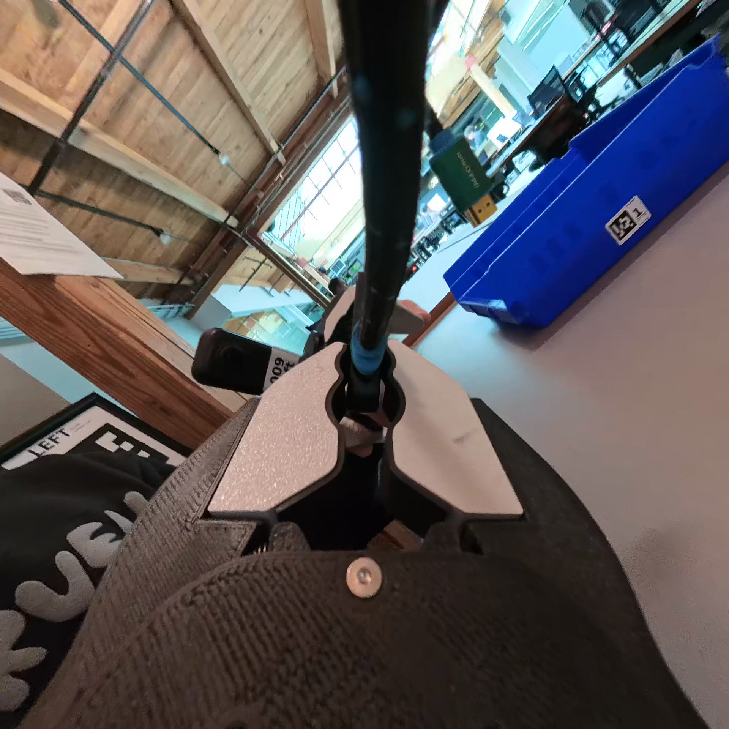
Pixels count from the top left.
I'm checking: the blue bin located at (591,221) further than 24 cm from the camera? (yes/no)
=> Yes
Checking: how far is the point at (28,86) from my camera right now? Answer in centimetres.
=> About 194.9 cm
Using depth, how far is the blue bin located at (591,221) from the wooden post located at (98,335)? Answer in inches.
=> About 38.6 in
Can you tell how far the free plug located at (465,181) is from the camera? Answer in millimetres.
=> About 440 mm
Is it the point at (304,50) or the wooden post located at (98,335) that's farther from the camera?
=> The point at (304,50)
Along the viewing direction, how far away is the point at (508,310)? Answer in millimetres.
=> About 346 mm
